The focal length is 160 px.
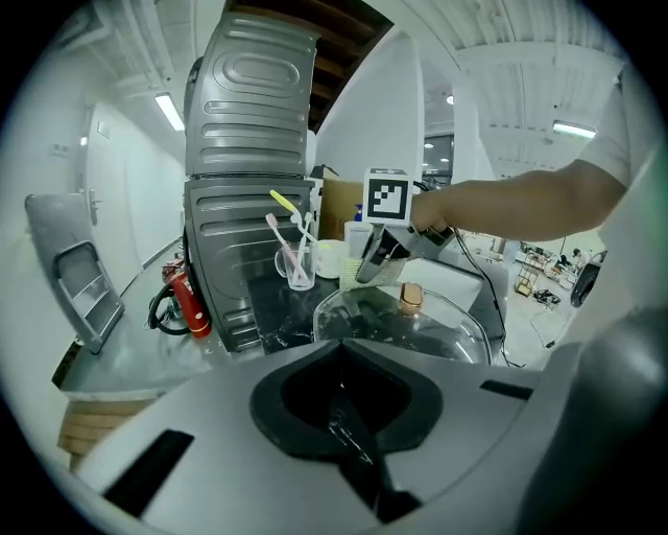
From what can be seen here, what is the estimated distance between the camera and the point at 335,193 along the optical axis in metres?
0.842

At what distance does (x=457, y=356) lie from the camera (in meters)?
0.184

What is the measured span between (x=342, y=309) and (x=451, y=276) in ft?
1.501

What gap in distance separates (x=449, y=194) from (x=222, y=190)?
2.166 ft

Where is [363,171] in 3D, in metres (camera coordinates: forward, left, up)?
(1.387, -0.265, 0.885)

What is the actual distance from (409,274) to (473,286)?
0.218m

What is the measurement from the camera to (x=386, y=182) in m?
0.186

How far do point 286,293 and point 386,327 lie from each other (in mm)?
226

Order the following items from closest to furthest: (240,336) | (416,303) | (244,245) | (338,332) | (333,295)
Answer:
(416,303), (338,332), (333,295), (244,245), (240,336)

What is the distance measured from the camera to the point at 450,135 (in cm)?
332.7

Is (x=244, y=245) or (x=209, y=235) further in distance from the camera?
(x=244, y=245)

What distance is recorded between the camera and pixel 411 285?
0.251 meters

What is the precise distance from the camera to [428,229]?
0.216 meters

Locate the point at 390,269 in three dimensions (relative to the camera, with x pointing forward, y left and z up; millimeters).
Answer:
(302, -108, -11)

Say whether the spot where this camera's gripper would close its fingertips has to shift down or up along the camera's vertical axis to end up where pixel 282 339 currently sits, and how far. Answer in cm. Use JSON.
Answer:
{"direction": "down", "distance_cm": 6.4}

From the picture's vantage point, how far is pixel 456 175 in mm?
1355

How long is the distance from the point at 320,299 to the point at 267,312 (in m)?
0.114

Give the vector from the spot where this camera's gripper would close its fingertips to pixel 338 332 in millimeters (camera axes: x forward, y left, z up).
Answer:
(130, 4, -57)

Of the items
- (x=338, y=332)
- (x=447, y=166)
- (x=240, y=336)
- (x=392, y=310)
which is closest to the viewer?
(x=338, y=332)

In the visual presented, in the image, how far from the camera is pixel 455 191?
0.574 ft

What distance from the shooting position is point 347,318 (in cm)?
27.4

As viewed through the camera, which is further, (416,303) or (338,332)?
(338,332)

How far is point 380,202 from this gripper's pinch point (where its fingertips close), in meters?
0.169

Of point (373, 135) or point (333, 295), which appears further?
point (373, 135)

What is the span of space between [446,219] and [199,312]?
119.9 centimetres

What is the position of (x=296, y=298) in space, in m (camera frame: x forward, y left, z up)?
(0.333, 0.085, -0.075)

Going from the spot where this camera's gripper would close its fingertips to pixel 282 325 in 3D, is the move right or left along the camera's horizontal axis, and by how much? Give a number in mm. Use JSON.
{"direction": "left", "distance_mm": 100}
